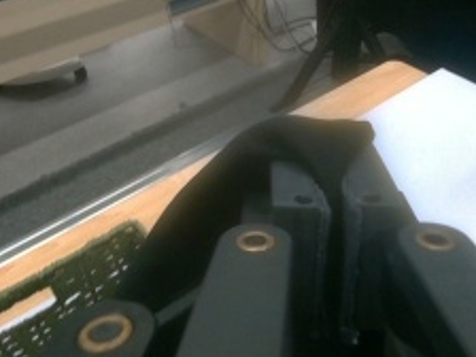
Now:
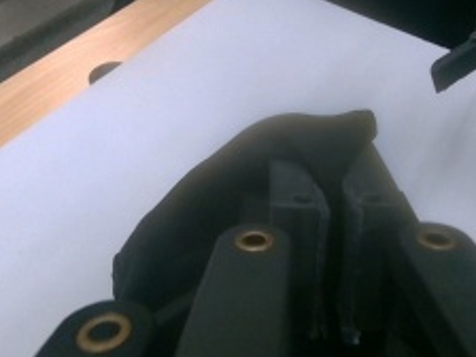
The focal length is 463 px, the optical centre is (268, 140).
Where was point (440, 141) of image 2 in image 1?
out of view
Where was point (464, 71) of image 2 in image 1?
out of view
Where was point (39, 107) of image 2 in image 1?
hidden
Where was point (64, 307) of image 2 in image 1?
hidden
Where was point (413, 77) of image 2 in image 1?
out of view
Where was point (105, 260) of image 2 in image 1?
hidden
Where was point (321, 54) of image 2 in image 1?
out of view
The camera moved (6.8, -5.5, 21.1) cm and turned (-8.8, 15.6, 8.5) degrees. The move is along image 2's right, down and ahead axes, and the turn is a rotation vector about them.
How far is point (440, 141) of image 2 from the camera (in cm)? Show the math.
Same point in image 1: out of view, so can't triangulate
Depth ~ 44.4 cm
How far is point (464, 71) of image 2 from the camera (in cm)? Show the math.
Same point in image 1: out of view, so can't triangulate
Depth ~ 34.9 cm
